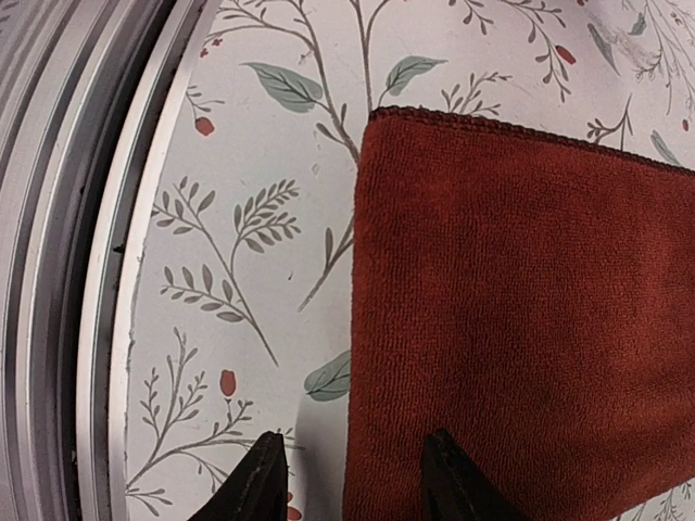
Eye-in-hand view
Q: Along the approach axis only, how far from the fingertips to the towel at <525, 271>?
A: 1.2in
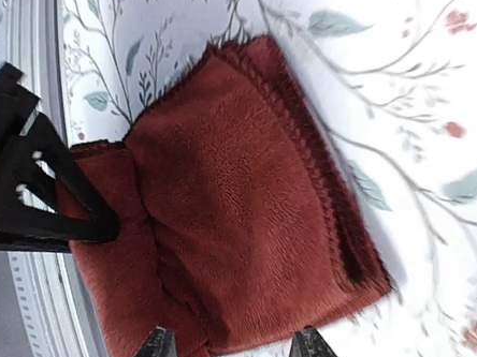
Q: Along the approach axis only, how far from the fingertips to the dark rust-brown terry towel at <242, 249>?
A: 3.0in
